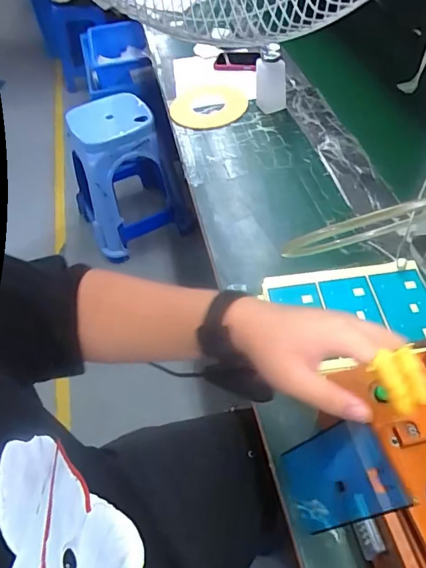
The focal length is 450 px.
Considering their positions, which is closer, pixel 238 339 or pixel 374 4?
pixel 238 339

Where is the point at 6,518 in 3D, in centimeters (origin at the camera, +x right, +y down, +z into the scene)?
(-12.7, 14.5, 27.9)

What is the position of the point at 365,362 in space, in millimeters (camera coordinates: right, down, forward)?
(114, 59, 337)

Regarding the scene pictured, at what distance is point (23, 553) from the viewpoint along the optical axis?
29.0 cm

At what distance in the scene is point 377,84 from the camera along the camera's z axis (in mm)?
1238

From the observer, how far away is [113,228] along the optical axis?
1800 mm

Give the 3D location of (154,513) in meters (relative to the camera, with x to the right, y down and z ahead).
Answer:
(-0.066, 0.260, 0.511)

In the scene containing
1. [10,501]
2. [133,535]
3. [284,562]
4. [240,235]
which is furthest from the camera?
[284,562]

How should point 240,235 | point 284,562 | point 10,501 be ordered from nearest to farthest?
point 10,501 → point 240,235 → point 284,562

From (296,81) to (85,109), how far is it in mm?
963

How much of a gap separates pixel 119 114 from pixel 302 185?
1061 mm

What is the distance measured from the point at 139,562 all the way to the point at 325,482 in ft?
0.65

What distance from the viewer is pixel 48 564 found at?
319 mm

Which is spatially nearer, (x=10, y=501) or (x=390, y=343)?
(x=10, y=501)

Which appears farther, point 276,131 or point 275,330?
point 276,131

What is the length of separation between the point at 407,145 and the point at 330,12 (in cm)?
107.5

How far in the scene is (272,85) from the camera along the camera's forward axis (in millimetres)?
1011

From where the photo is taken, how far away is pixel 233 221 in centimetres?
80.0

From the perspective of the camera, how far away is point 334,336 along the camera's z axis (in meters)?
0.35

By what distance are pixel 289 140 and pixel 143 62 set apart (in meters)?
1.34

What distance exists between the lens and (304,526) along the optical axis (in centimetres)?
48.8

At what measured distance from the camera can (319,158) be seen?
2.928 ft

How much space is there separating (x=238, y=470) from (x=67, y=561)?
1.026ft
